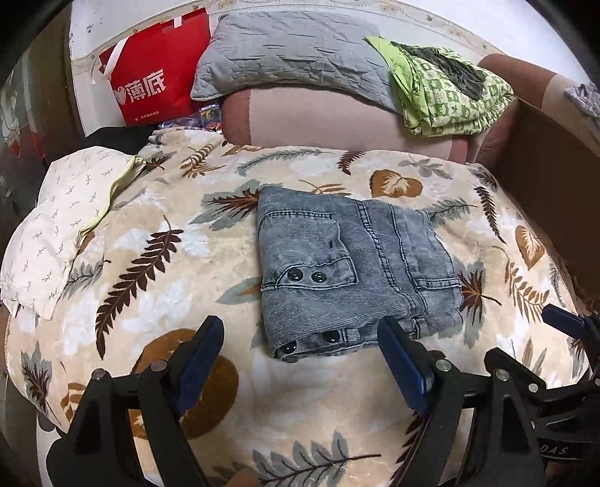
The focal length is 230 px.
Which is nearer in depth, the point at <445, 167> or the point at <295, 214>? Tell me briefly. The nearer one is the point at <295, 214>.
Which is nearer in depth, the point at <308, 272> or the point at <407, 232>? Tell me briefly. The nearer one is the point at <308, 272>.
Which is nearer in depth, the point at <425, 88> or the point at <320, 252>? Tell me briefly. The nearer one is the point at <320, 252>.
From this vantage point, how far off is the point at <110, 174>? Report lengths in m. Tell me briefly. 0.360 metres.
